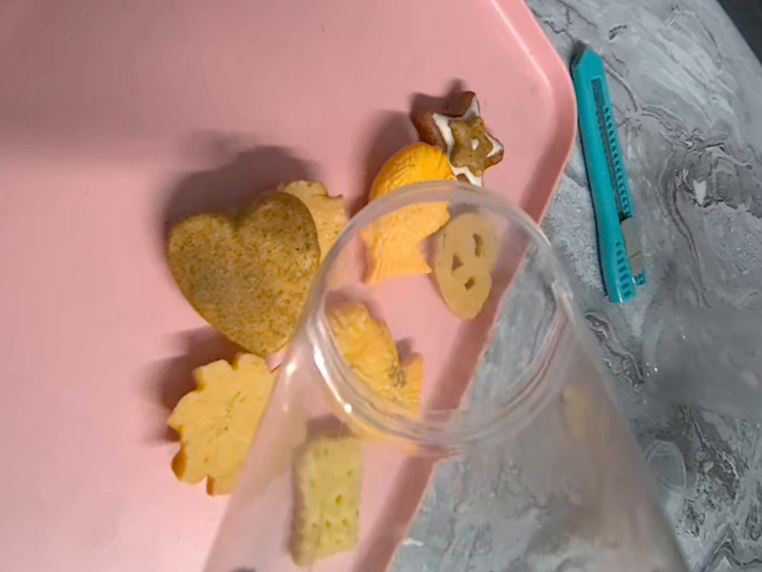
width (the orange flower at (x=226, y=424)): 2.7 cm.
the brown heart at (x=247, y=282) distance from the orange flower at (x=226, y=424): 4.6 cm.
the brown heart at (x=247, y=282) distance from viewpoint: 20.3 cm.
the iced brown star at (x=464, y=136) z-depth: 27.2 cm.
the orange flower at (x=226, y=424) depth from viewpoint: 20.6 cm.
